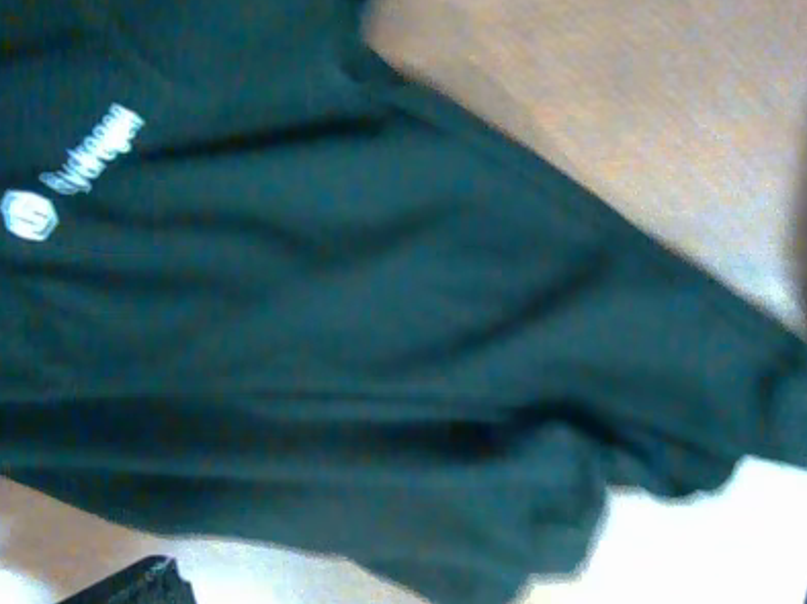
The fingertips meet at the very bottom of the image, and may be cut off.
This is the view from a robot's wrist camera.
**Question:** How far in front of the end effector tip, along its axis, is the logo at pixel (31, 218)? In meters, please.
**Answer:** 0.277 m.

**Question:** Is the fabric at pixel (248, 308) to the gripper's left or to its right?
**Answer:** Left.

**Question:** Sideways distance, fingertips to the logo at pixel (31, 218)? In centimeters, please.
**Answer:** Left 25.1 cm.

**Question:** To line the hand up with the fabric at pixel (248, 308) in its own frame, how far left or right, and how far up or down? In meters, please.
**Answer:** Left 0.137 m, then down 0.059 m.

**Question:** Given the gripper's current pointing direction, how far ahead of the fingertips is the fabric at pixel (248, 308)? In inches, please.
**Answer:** 10.6 in.

